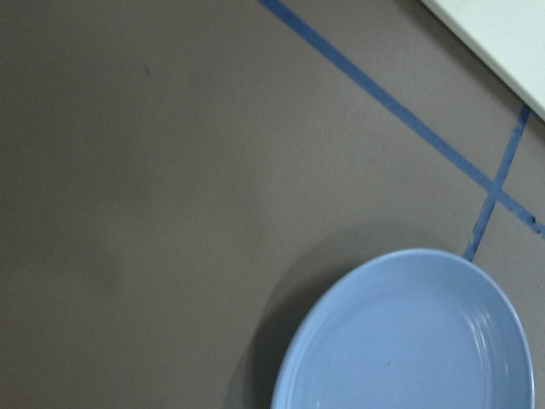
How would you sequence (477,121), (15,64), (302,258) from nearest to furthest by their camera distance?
(15,64), (302,258), (477,121)

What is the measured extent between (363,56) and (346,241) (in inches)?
5.00

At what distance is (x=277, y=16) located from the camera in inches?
9.86

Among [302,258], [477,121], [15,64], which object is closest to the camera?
[15,64]

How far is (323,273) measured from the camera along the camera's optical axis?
25.4 centimetres

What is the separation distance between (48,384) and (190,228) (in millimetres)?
105

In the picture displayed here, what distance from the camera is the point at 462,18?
0.295 m

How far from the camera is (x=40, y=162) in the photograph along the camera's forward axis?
202 mm

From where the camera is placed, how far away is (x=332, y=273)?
25.6 centimetres

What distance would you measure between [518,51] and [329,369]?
0.287m

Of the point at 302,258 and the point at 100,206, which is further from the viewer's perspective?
the point at 302,258

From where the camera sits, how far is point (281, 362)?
0.240 metres

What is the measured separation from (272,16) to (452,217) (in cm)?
19.0

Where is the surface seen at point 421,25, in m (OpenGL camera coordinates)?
(0.109, 0.133, -0.290)

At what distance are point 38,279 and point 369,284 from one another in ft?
0.616

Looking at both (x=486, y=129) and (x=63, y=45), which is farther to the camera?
(x=486, y=129)

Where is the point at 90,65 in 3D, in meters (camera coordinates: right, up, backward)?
(-0.098, 0.076, -0.212)

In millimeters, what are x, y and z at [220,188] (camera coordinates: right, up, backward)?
(-31, 11, -233)

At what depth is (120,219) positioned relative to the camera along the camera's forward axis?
21.4 centimetres

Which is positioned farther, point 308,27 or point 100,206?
point 308,27

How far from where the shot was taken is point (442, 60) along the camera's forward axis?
0.296 m

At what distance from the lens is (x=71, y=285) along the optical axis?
204mm

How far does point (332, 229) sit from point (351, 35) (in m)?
0.132
